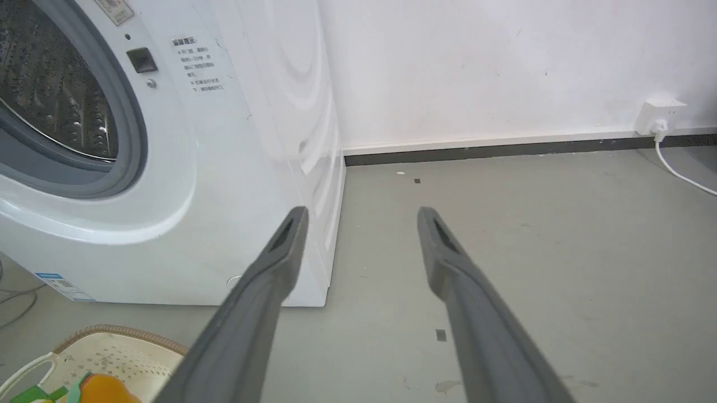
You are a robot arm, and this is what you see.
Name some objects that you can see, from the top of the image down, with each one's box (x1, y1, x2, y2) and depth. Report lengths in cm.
1. white washing machine: [0, 0, 345, 306]; 33.8 cm
2. beige plastic basket: [0, 325, 187, 403]; 46.3 cm

